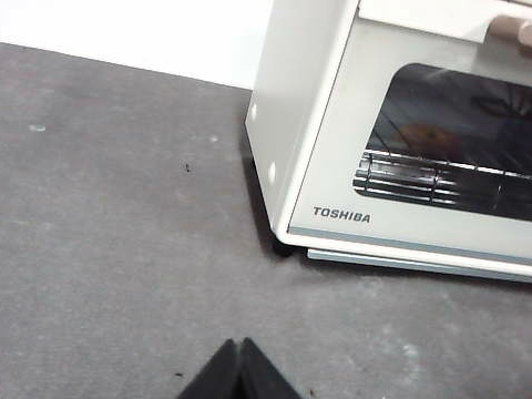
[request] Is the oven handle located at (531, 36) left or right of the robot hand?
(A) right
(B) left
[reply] (A)
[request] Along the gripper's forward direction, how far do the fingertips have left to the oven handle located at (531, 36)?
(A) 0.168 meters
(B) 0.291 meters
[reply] (A)
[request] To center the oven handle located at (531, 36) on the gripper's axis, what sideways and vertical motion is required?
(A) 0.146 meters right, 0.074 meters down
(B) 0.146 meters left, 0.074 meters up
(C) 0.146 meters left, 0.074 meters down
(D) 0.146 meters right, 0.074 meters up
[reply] (D)
